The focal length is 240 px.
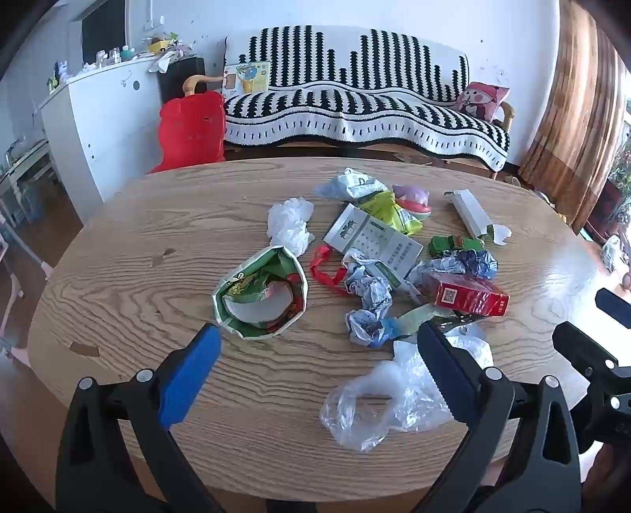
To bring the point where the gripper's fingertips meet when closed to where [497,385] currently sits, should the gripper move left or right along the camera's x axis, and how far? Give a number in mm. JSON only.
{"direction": "right", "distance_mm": 60}

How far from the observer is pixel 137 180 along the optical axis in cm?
45.8

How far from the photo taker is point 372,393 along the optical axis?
17.1cm

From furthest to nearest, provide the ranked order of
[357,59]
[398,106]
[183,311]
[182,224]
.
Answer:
[357,59]
[398,106]
[182,224]
[183,311]

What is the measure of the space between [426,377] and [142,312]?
0.979 ft

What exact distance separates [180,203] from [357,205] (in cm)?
29.9

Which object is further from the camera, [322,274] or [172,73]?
[172,73]

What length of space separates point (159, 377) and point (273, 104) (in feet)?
3.516

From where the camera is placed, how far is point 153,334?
8.08 inches

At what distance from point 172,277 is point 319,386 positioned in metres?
0.212

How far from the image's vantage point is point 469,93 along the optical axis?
3.037 feet

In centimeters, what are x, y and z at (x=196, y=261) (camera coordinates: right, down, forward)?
(-15.0, 0.6, 27.9)

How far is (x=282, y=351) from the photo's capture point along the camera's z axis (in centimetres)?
20.5

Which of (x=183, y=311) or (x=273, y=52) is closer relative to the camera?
(x=183, y=311)

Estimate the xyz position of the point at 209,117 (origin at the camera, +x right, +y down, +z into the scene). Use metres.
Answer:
(-0.443, -0.573, 0.816)

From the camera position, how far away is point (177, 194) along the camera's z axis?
1.293 feet

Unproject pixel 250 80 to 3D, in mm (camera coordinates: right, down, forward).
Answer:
(-393, -1046, 1127)

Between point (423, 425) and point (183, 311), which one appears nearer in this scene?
point (423, 425)

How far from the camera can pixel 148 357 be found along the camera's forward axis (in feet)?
0.611

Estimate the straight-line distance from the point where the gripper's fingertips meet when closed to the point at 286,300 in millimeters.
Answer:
80

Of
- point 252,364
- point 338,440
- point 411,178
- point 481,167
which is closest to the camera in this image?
point 338,440

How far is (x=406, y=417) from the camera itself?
0.150 m

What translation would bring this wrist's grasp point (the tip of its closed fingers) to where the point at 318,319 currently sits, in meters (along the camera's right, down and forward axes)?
(0.002, 0.027, 0.099)

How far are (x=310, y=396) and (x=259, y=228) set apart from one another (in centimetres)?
22.4

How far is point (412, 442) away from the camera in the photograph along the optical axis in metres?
0.143

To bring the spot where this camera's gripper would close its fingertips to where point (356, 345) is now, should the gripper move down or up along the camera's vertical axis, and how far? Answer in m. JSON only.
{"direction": "down", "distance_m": 0.047}

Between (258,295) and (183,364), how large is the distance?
0.122 metres
